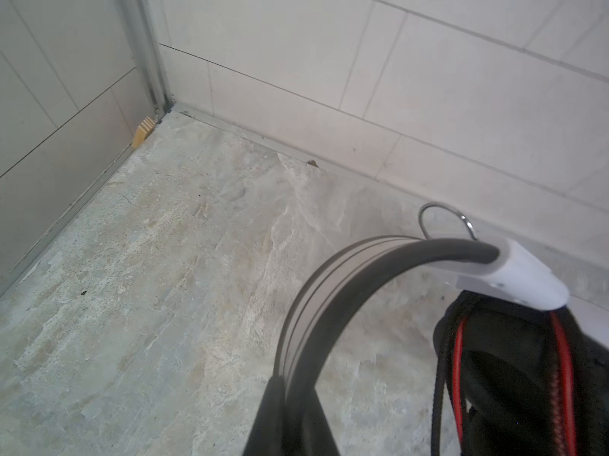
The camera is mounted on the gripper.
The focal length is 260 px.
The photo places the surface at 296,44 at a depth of 0.343 meters.
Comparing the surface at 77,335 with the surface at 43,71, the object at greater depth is the surface at 43,71.
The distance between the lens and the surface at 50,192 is 0.324 meters.
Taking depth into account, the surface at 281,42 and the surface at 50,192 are 0.362 meters apart.
